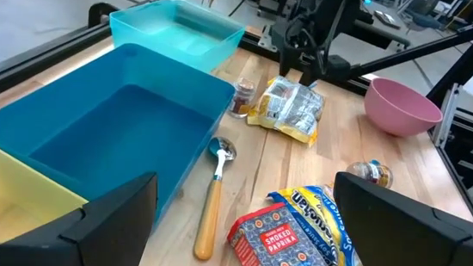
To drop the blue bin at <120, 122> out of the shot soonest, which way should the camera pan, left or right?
right

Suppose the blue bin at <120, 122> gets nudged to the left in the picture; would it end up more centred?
no

